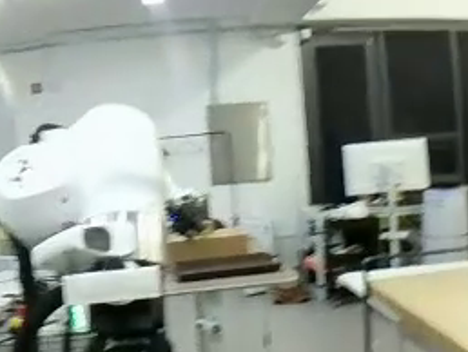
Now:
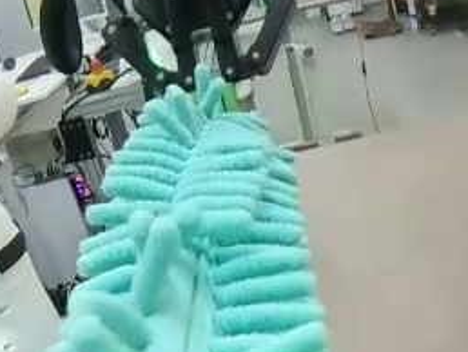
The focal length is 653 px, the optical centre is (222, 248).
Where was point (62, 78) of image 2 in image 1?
out of view
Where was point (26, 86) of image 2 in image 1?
out of view
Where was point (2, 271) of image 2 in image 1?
out of view
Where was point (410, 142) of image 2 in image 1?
out of view
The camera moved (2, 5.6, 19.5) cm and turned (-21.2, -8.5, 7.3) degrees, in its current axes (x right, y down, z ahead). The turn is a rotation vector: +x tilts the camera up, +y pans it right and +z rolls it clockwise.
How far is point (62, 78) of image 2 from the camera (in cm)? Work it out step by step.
Same point in image 1: out of view, so can't triangulate
Estimated depth ~ 223.2 cm
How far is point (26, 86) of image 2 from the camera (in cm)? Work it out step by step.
Same point in image 1: out of view, so can't triangulate
Estimated depth ~ 230.3 cm
